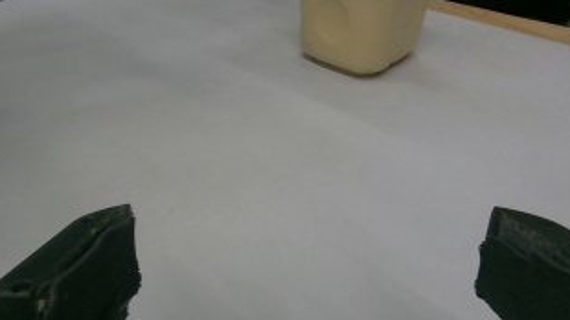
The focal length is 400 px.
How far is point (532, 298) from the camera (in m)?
0.076
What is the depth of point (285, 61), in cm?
34.4
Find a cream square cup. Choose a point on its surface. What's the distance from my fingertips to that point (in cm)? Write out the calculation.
Where the fingertips would meet: at (297, 227), depth ≈ 11.2 cm
Cream square cup: at (363, 17), depth ≈ 28.1 cm
Ahead = object depth − fingertip depth = 28.1 − 11.2 = 16.9 cm
Right of the fingertips ≈ 6.0 cm
Down from the fingertips ≈ -13.8 cm
Total distance = √(ahead² + right² + down²) = √(16.9² + 6.0² + (-13.8)²) = 22.6 cm
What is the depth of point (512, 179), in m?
0.229
